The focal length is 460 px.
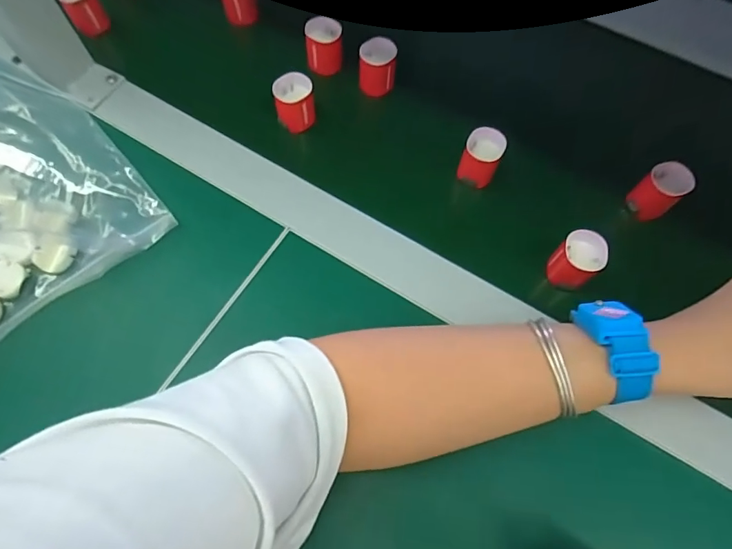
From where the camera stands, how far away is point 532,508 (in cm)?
27.9

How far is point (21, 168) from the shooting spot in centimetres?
35.0

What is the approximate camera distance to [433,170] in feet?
1.68

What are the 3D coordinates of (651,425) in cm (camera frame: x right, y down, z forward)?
(17.9, 9.5, 29.0)

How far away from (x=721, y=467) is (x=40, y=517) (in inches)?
13.76

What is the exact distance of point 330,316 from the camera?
0.33 m

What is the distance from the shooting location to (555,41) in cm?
56.7

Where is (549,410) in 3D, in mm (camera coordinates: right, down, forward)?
(99, 73, 250)

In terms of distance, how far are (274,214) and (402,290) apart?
0.11 metres

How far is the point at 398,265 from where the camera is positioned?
1.093ft

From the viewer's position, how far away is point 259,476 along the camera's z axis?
175 mm

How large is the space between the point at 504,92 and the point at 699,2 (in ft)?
1.00

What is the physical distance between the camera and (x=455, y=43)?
613 millimetres

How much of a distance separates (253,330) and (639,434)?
257 millimetres

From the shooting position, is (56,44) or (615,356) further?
(56,44)

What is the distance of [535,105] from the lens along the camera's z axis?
608mm

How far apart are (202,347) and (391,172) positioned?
0.941ft

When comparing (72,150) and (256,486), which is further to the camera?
(72,150)

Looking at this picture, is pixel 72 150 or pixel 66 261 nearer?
pixel 66 261

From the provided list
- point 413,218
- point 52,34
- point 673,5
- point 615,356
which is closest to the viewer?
point 615,356

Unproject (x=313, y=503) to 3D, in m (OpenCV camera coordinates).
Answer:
(-0.025, 0.111, 0.225)

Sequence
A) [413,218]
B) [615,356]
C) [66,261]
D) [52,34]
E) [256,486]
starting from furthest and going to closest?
[413,218] → [52,34] → [66,261] → [615,356] → [256,486]

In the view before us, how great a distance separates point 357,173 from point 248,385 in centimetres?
33.7
